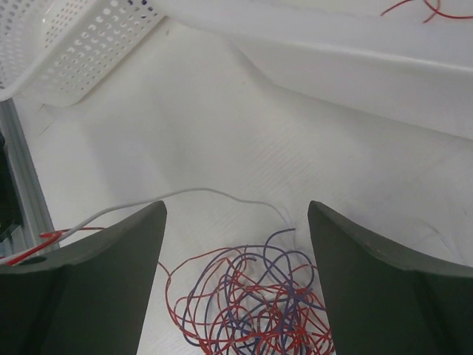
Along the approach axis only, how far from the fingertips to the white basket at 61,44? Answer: 21.4 cm
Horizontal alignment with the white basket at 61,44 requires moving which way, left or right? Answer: left
